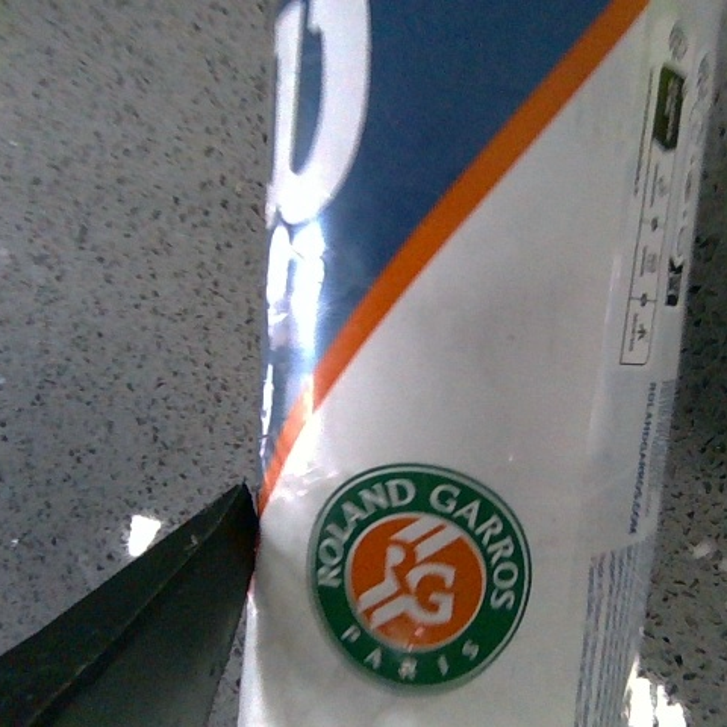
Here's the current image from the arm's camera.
How far is the can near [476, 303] from my fingertips?
Answer: approximately 1.6 in
